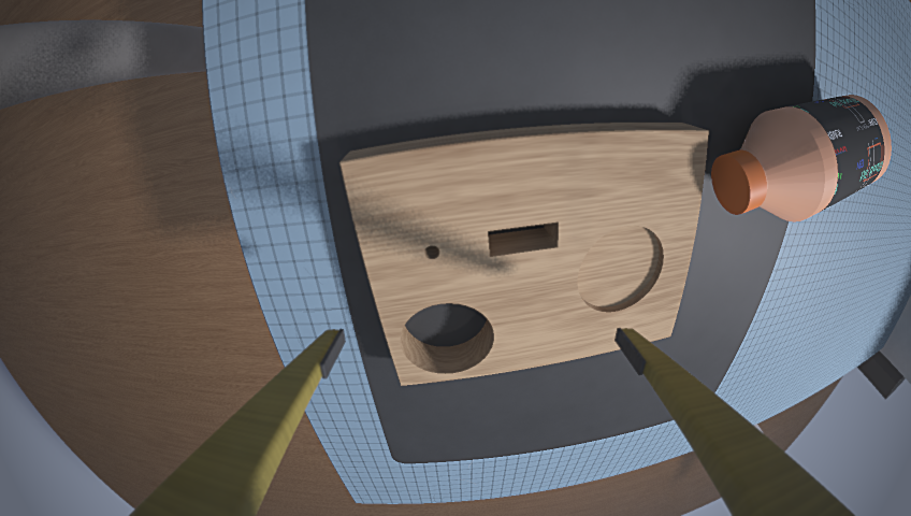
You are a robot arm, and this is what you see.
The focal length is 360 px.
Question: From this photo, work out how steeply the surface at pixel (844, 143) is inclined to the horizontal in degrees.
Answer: 31

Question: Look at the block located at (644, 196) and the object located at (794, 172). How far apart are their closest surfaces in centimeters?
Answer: 0.8

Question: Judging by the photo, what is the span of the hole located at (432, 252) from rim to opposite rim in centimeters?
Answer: 0.7

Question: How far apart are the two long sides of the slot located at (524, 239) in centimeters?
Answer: 1.2

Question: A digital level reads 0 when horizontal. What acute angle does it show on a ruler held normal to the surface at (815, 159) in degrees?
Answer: 50

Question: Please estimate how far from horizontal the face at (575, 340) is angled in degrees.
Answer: 0

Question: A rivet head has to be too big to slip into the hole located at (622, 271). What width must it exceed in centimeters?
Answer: 5.0

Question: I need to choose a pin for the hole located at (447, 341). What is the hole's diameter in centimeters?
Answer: 4.7

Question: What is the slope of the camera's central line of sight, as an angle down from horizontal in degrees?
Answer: 61

